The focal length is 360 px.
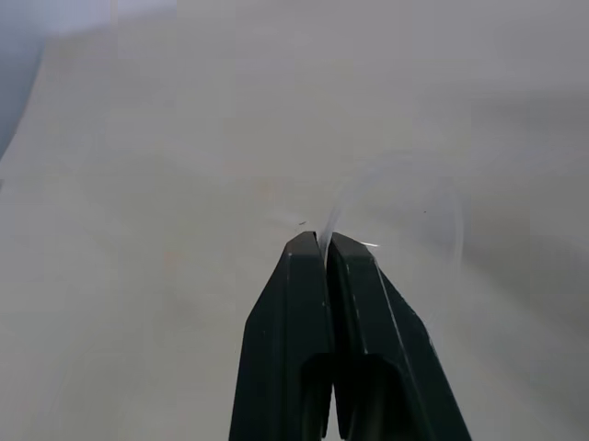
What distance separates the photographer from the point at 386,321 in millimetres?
63

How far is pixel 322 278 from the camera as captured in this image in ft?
0.229

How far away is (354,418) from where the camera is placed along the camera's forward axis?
6.4 cm

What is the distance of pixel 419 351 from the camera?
0.060 m

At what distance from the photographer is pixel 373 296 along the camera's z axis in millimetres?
66

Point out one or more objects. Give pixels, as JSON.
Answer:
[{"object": "funnel", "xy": [404, 216]}]
